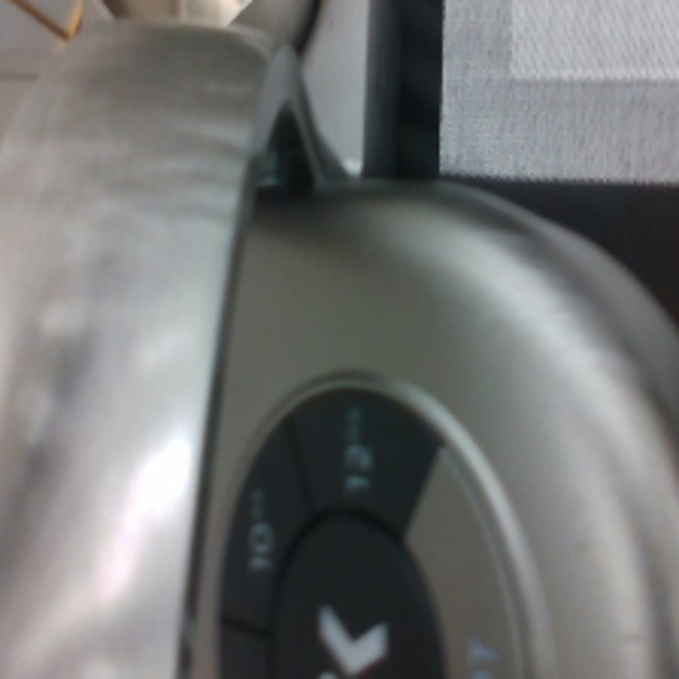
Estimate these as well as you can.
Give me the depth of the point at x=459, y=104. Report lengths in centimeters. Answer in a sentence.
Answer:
The range from the camera to the point at x=459, y=104 is 45.7 cm.
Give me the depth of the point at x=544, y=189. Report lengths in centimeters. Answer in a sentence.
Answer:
The range from the camera to the point at x=544, y=189 is 44.6 cm.
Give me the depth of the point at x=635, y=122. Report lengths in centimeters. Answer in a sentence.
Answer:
The range from the camera to the point at x=635, y=122 is 43.9 cm.
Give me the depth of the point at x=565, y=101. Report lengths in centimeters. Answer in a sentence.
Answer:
The range from the camera to the point at x=565, y=101 is 44.6 cm.
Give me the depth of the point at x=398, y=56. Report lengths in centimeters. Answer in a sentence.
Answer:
The range from the camera to the point at x=398, y=56 is 45.2 cm.
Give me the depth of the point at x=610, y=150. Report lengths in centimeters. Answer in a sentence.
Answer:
The range from the camera to the point at x=610, y=150 is 44.0 cm.
